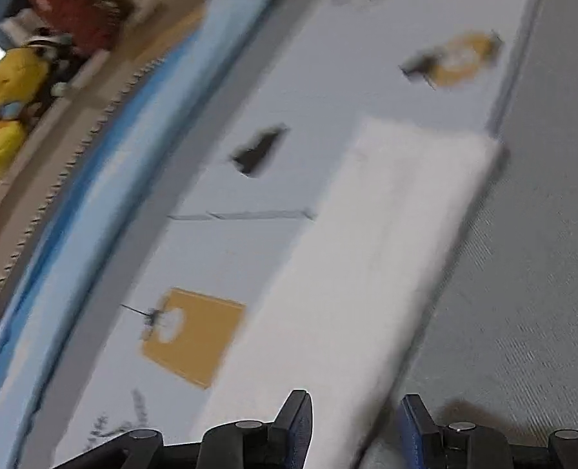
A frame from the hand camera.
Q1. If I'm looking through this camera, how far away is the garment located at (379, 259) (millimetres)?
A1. 234 mm.

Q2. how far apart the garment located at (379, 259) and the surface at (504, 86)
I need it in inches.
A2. Approximately 4.8 in.

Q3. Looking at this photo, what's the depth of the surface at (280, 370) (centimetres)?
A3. I'd estimate 23.8 cm.

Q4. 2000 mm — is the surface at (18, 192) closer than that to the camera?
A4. Yep.

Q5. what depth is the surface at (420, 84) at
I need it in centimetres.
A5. It's roughly 30.0 cm from the lens.

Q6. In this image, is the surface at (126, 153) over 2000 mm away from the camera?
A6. Nope.

